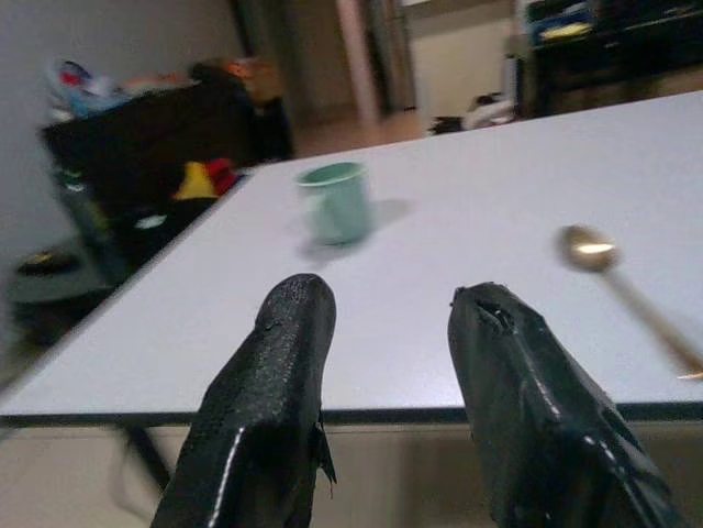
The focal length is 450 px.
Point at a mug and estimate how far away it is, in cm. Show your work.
Pixel: (335, 202)
Edges: (309, 210), (368, 198)
Apparent size = √((368 - 309)² + (210 - 198)²) = 60 px
Actual size ≈ 6.9 cm
Depth = focal length × actual size / apparent size = 450 × 6.9 / 60 = 51.8 cm
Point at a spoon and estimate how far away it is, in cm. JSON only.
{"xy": [614, 281], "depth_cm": 35.8}
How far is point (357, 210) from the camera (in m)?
0.50
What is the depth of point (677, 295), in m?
0.33
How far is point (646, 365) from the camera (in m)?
0.28
